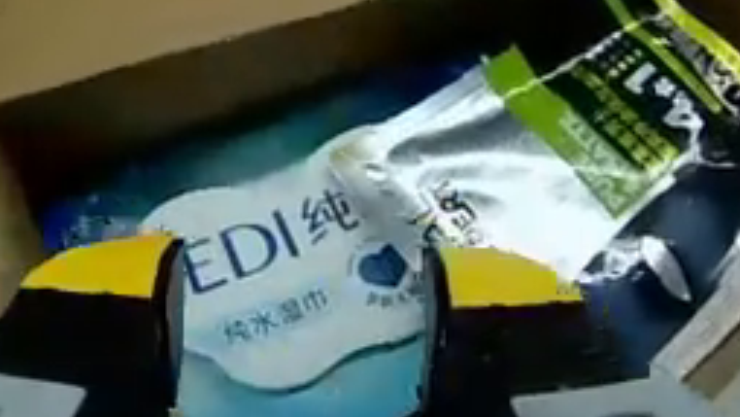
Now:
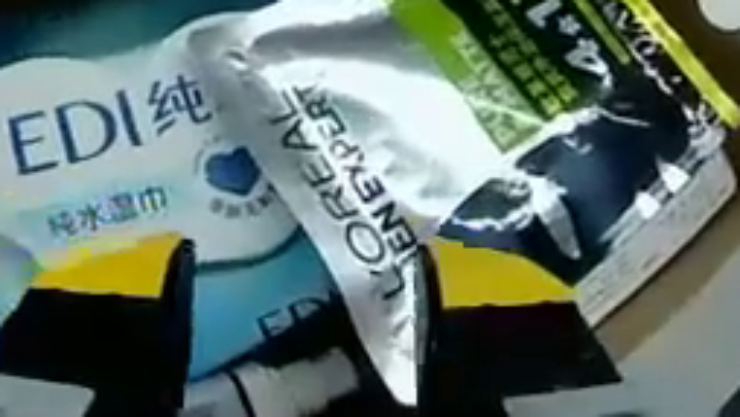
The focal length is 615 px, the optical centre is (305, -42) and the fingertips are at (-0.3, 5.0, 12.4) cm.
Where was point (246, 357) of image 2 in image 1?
out of view
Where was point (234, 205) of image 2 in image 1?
[387, 296]
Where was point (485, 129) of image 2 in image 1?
[598, 198]
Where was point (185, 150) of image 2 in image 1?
[338, 254]
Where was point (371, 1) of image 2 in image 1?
[486, 99]
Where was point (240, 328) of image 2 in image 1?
[401, 396]
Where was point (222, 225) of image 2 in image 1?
[379, 314]
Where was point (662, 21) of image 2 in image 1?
out of view
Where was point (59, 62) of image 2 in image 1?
[216, 192]
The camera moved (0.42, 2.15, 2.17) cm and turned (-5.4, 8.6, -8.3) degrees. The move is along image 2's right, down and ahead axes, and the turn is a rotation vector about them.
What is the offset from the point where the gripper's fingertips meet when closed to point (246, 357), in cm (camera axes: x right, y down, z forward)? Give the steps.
Match in image 1: out of view, so can't triangulate
Depth: about 13.9 cm
Right of the camera: about -1.6 cm
Down from the camera: about 10.6 cm
From the fingertips = (right, down, depth) - fingertips = (-1.6, 10.6, 13.9) - (-0.3, 5.0, 12.4) = (-1.3, 5.6, 1.5) cm
Between the fingers? no
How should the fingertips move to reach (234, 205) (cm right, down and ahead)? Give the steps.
Match in image 1: (387, 296)
Lens distortion: too large to triangulate
Depth: about 15.4 cm
Right of the camera: about -1.9 cm
Down from the camera: about 6.6 cm
From the fingertips = (right, down, depth) - fingertips = (-1.9, 6.6, 15.4) - (-0.3, 5.0, 12.4) = (-1.6, 1.6, 3.0) cm
Between the fingers? no
